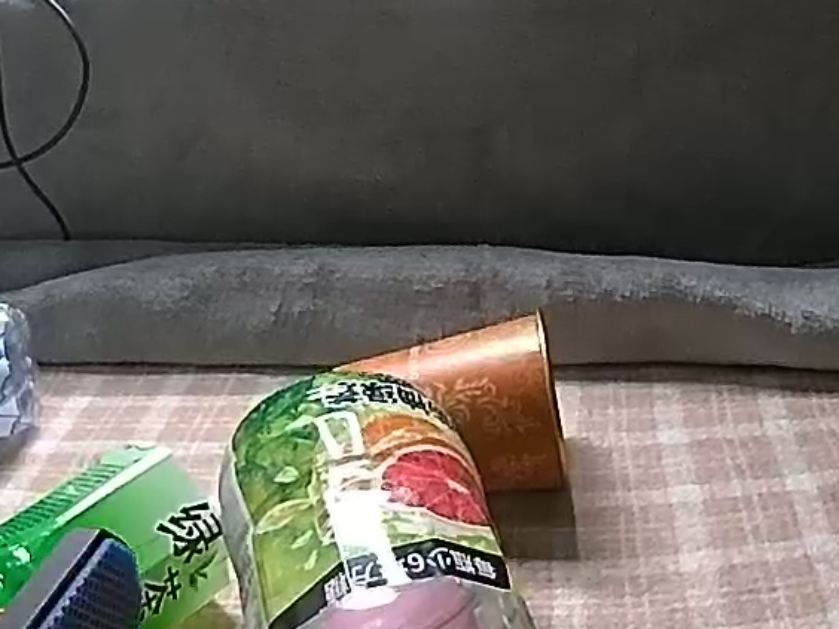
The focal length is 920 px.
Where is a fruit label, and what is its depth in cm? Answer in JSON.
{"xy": [351, 481], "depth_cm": 24.6}
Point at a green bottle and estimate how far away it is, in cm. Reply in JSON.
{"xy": [136, 494], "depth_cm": 27.4}
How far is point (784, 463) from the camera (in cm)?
37.1
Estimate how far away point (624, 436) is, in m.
0.395
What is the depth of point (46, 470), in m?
0.375
